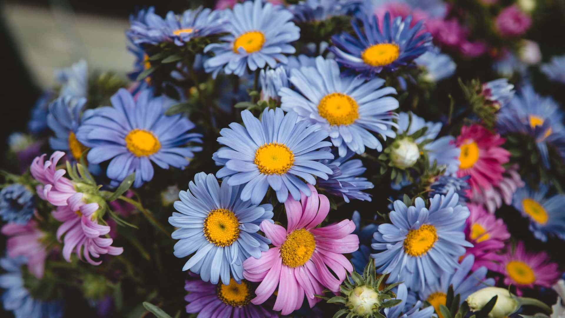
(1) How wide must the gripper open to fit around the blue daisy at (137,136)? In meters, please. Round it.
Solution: around 0.06 m
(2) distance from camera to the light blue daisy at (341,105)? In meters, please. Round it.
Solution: around 0.27 m
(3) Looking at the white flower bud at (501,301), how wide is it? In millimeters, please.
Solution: around 14 mm
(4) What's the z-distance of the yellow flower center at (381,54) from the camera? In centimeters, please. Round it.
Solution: around 28 cm
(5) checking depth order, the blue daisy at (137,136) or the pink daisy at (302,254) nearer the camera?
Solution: the pink daisy
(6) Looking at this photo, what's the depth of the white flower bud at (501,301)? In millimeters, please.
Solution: around 257 mm
